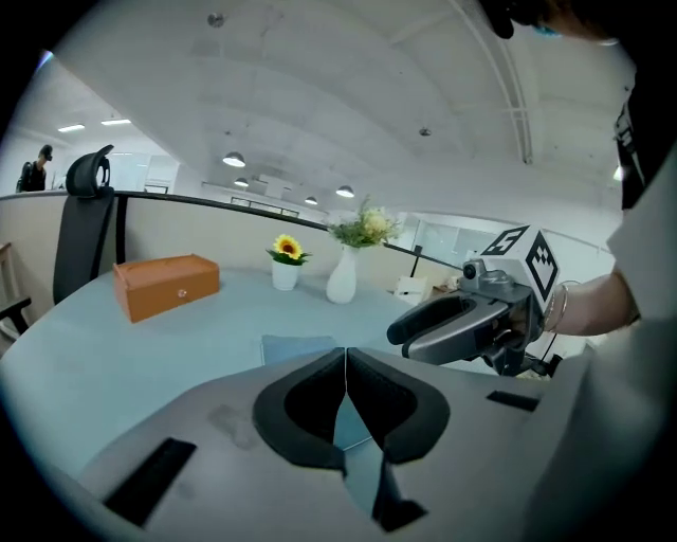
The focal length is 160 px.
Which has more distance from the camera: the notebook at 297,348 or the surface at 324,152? The surface at 324,152 is further.
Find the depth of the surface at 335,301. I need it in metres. About 0.54 m.
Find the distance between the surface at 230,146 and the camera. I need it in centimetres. 318 cm or so.
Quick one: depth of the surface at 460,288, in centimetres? Roughly 18 cm from the viewpoint.
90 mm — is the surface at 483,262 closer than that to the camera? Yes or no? No.
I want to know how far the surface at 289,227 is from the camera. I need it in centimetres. 69 cm or so.
